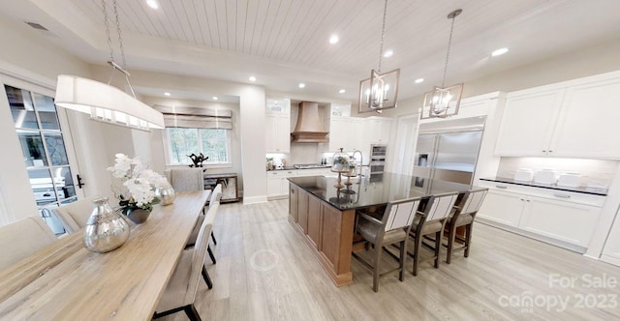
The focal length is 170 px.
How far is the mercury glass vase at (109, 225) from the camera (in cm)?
111.6
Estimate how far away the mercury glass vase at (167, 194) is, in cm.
201.1
